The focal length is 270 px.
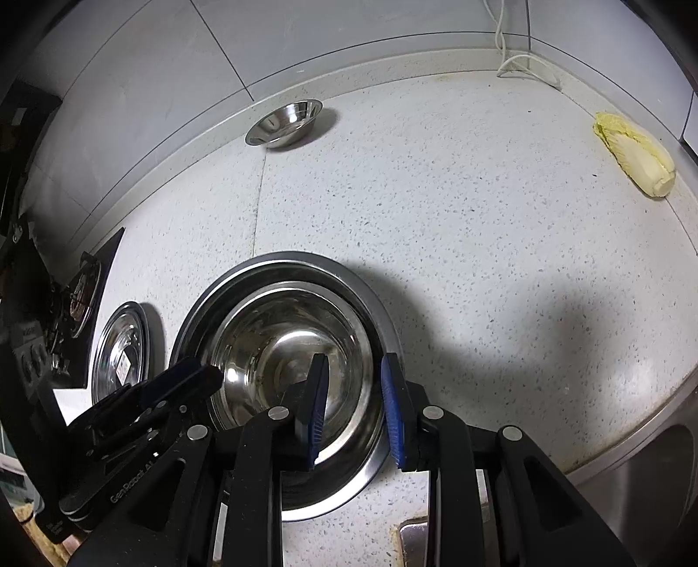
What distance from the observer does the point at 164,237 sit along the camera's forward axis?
357 mm

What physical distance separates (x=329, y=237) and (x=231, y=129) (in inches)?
14.96

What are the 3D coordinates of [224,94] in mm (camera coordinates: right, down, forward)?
(-231, -367, 352)

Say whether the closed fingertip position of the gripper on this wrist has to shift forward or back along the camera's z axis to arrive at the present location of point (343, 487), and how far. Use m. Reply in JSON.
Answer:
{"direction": "back", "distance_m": 0.024}

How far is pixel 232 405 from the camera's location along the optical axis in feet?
0.566

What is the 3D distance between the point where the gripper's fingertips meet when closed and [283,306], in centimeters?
8.2

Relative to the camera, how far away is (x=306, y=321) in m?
0.191

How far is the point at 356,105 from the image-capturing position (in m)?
0.351

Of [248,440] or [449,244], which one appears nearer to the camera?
[248,440]

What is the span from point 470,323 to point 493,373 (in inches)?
1.55

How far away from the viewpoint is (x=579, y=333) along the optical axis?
0.143 metres

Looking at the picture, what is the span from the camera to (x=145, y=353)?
23.1 cm

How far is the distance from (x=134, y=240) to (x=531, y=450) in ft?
2.067

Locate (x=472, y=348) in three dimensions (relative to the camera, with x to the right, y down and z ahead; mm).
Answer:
(83, 38, 167)

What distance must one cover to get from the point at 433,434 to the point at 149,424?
0.128 m

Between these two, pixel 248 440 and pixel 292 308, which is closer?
pixel 248 440

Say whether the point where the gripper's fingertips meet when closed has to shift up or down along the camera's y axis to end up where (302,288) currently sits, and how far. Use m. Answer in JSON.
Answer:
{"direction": "up", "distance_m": 0.040}

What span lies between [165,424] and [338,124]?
0.400 metres

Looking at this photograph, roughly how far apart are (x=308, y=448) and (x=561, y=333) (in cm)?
18.5

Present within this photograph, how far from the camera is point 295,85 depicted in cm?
36.7

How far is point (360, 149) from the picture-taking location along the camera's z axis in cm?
29.0

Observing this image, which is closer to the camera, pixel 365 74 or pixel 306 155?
pixel 306 155

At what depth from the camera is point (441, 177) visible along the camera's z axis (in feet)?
0.780

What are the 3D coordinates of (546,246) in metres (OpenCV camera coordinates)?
(0.165, -0.040, 0.178)

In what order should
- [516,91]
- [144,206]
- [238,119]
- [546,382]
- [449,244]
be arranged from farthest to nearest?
1. [144,206]
2. [238,119]
3. [516,91]
4. [449,244]
5. [546,382]

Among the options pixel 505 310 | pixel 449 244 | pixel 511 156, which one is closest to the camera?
pixel 505 310

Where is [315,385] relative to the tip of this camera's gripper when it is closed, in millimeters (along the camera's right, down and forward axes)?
(-14, -2, -34)
